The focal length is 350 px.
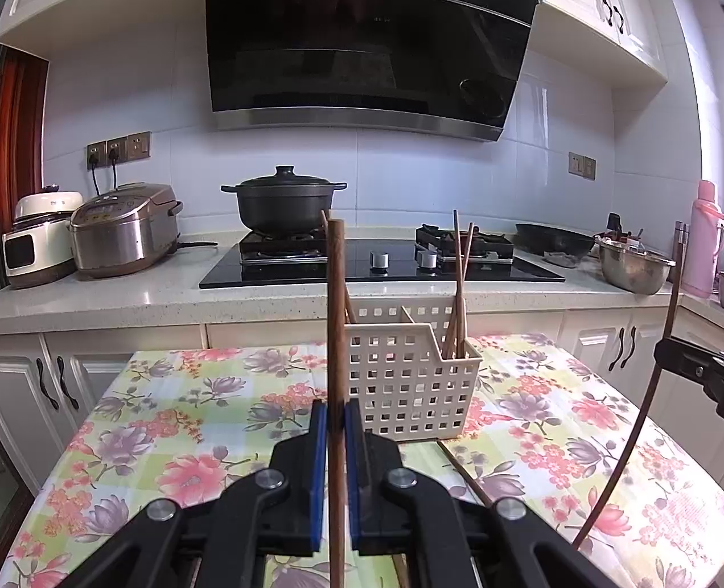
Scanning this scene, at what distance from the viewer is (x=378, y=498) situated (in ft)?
0.224

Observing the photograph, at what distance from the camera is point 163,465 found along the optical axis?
0.302 meters

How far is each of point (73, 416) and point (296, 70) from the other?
3.415 feet

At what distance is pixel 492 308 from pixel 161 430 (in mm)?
583

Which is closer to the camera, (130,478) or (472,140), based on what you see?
(130,478)

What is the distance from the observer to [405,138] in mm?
1094

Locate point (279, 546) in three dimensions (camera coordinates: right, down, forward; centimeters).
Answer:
(-1.6, 5.0, 5.5)

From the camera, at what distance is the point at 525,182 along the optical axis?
3.988 feet

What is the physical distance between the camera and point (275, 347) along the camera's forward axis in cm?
59.3

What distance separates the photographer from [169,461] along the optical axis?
12.25 inches

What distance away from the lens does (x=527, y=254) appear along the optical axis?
1043 mm

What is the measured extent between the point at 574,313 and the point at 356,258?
53.4cm

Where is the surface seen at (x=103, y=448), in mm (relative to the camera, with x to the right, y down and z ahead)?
(-308, 180, 306)

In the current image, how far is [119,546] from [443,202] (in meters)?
1.247

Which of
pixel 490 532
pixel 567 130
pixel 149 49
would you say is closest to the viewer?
pixel 490 532

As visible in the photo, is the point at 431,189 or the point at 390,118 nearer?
the point at 390,118

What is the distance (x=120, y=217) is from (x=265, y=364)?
50.3cm

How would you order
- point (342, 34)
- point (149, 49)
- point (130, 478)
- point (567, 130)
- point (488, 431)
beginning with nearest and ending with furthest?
point (130, 478) < point (488, 431) < point (342, 34) < point (149, 49) < point (567, 130)

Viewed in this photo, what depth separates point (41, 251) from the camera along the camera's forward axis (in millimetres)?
632

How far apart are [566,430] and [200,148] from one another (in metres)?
1.178

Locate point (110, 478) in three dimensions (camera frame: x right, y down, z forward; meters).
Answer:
(-0.269, 0.194, 0.267)

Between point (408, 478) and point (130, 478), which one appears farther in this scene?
point (130, 478)

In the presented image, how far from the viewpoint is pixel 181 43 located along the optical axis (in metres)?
0.840
